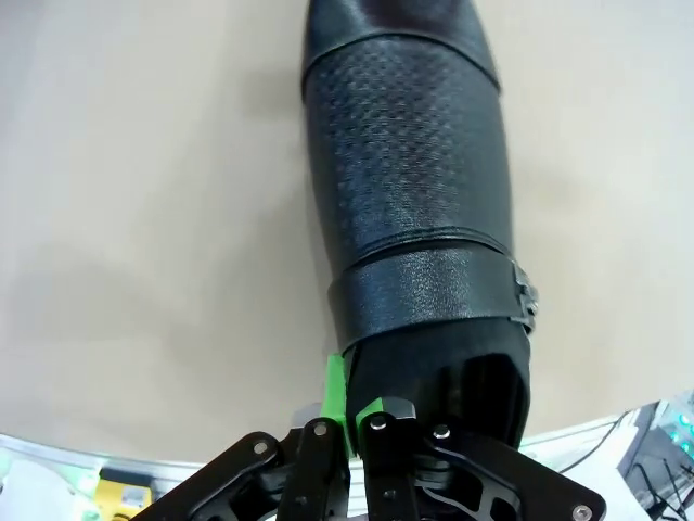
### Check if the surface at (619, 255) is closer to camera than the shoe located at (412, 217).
no

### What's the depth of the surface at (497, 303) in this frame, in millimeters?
114

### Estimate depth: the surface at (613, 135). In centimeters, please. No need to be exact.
19

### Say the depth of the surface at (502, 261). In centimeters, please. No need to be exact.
12

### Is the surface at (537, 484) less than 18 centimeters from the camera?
yes

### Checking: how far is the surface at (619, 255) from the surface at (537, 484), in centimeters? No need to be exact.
21

